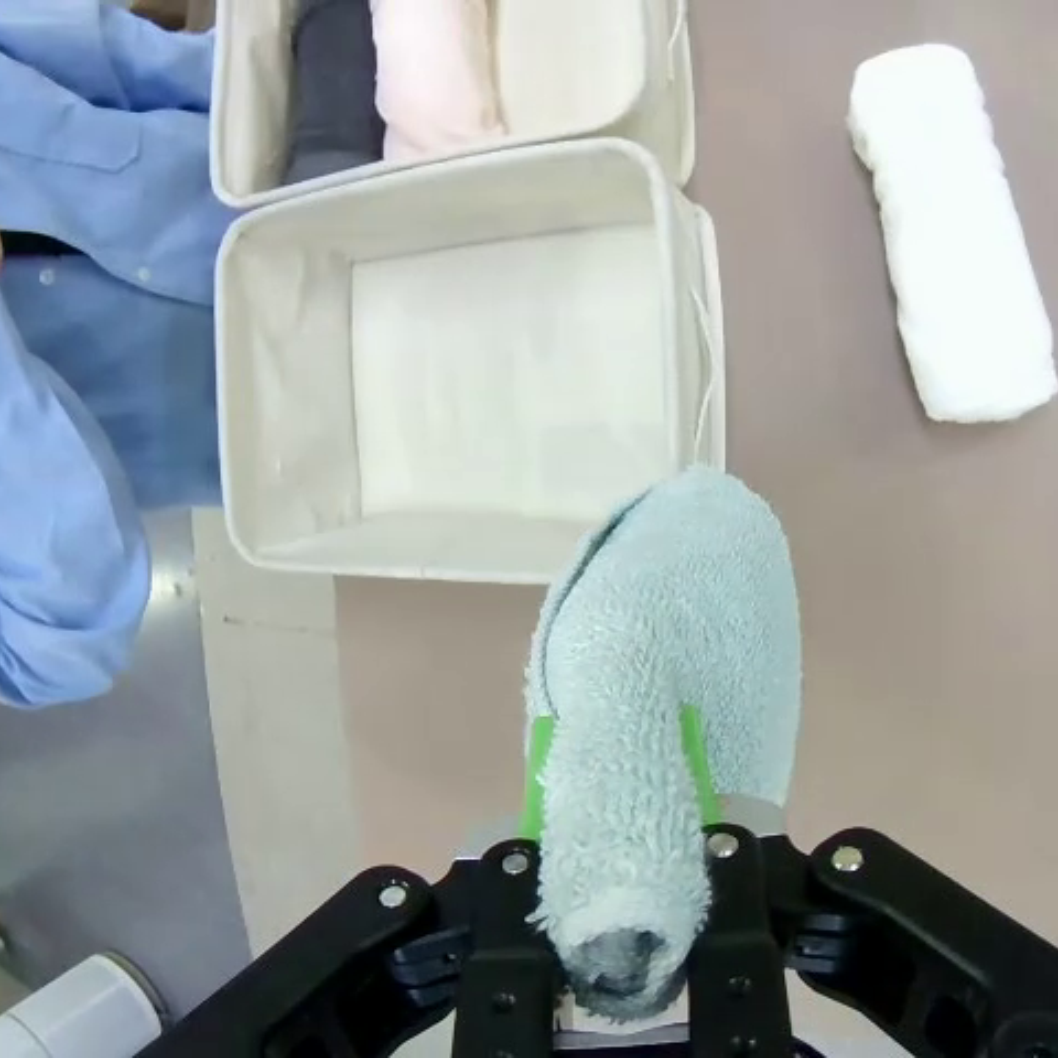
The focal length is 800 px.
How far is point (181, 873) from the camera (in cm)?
210.6
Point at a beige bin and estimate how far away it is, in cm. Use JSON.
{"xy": [470, 347], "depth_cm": 54.5}
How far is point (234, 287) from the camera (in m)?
0.469
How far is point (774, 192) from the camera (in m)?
0.459
